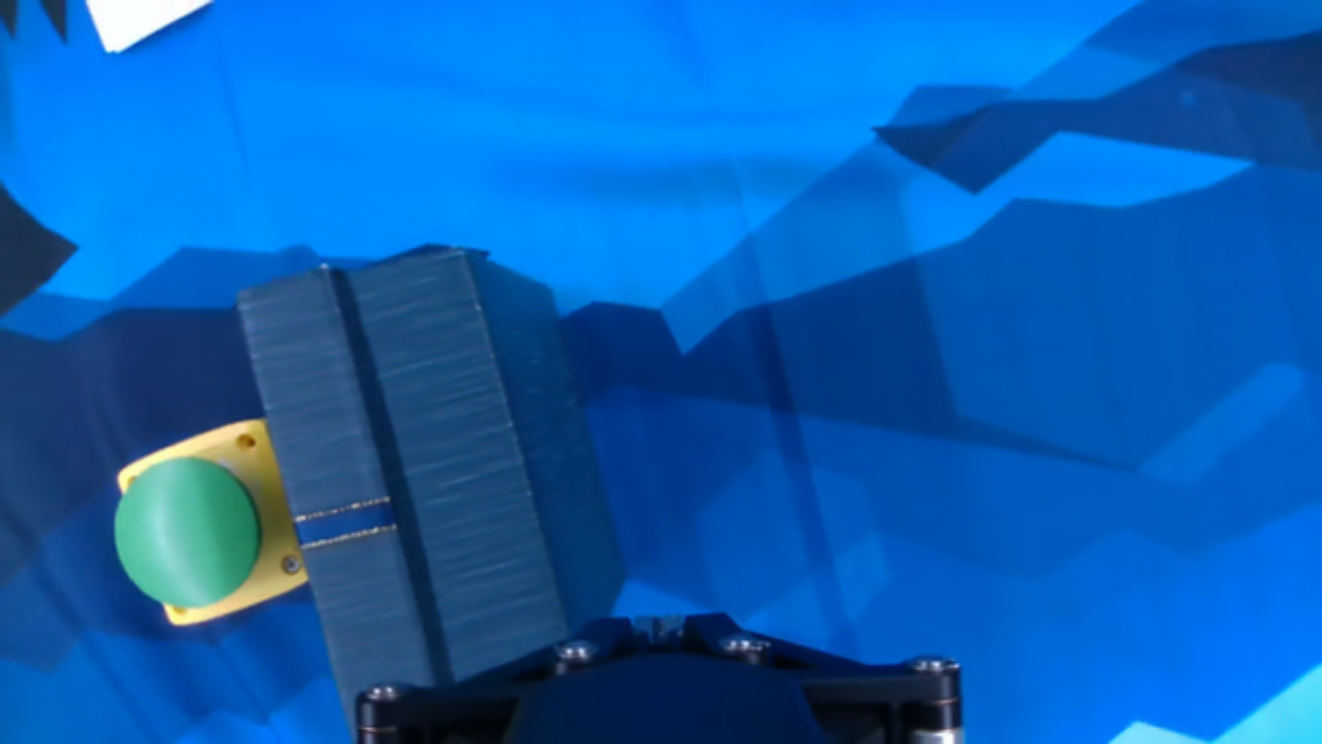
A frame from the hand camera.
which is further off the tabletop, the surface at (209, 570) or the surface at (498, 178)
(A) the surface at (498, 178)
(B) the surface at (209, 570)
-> B
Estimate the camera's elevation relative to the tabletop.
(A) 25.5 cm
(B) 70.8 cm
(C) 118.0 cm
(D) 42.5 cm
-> D
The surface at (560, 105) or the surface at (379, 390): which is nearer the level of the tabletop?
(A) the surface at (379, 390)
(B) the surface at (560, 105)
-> B
